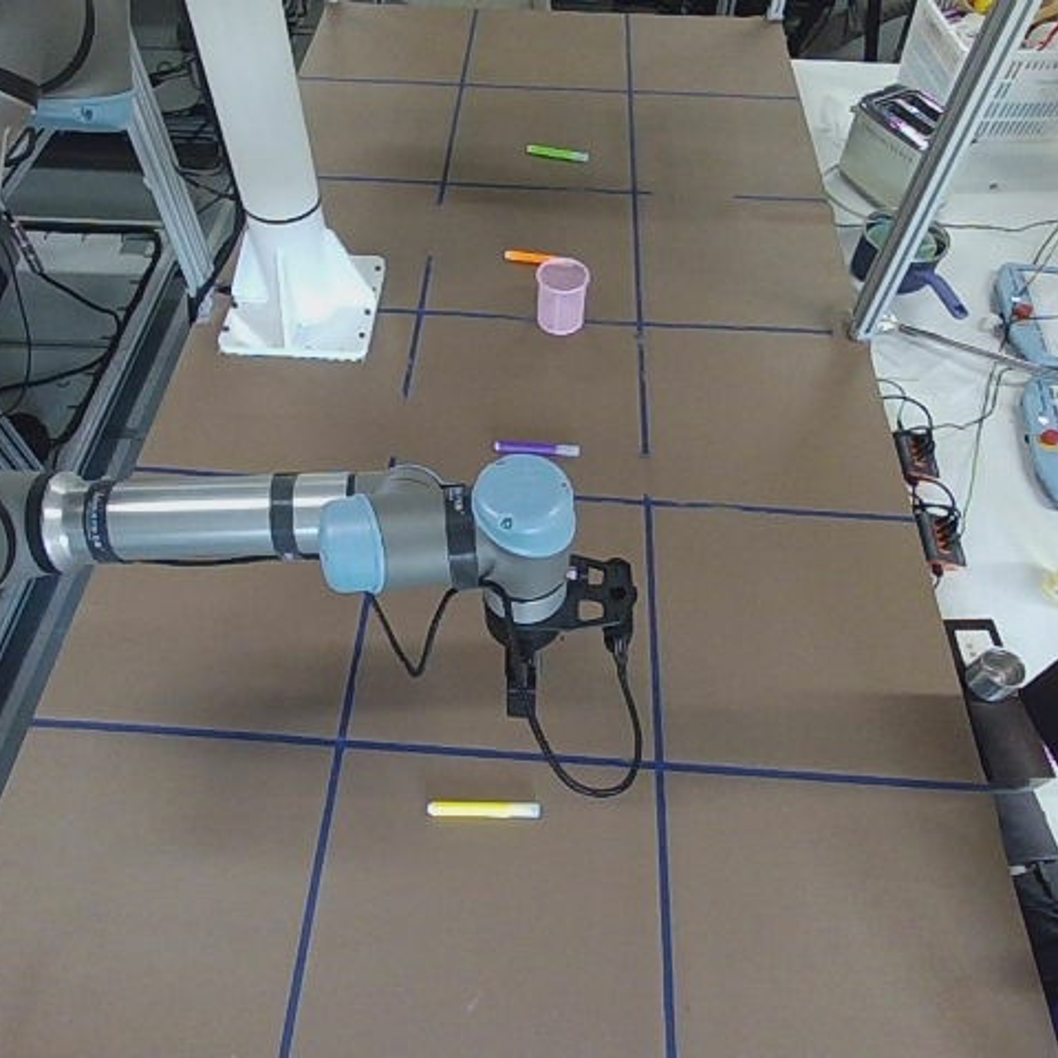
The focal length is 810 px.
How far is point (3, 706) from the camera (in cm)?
195.3
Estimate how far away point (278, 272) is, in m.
1.345
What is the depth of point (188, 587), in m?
1.153
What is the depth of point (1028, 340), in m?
1.553
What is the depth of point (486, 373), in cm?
140.0
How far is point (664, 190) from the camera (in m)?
1.708
